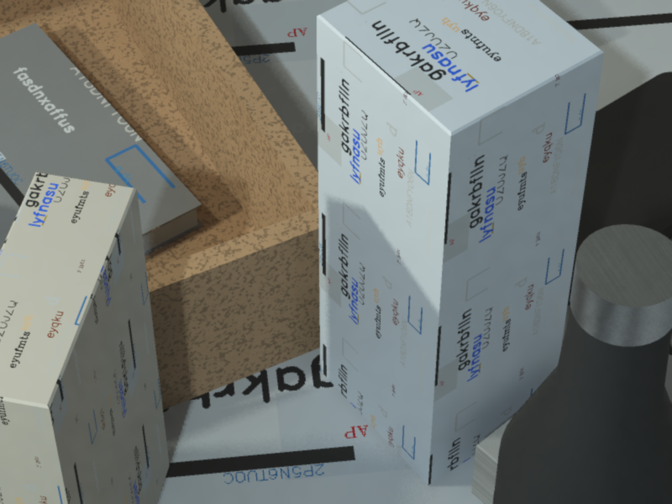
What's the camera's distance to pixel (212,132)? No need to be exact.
83 cm.
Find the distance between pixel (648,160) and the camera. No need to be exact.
84 cm.
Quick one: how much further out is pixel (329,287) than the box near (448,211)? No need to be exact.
11 cm.
